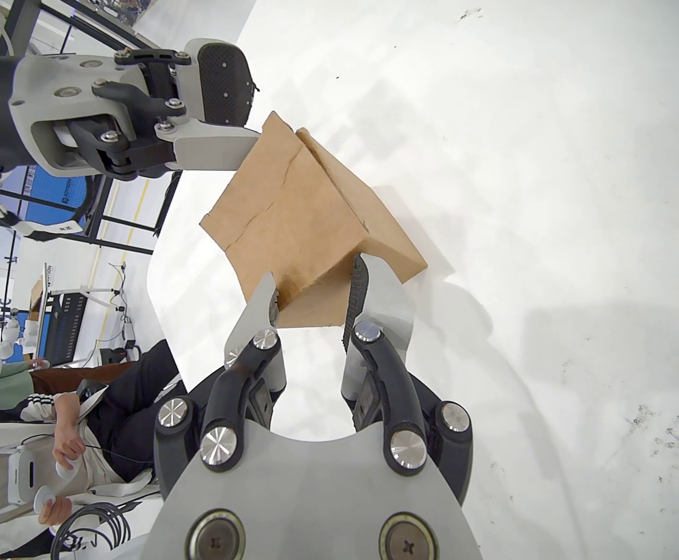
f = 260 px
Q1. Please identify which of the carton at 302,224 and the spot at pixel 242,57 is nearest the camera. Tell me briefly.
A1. It's the carton at 302,224.

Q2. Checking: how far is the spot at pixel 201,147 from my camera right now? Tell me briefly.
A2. Roughly 12.7cm from the viewpoint.

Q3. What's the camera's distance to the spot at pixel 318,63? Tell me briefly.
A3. That's 26.0cm.

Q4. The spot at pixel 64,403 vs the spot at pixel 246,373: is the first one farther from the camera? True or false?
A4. true

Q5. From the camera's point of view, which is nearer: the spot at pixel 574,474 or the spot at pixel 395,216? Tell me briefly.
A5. Going with the spot at pixel 574,474.

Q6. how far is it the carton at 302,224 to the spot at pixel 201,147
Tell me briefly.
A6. I get 6.4cm.

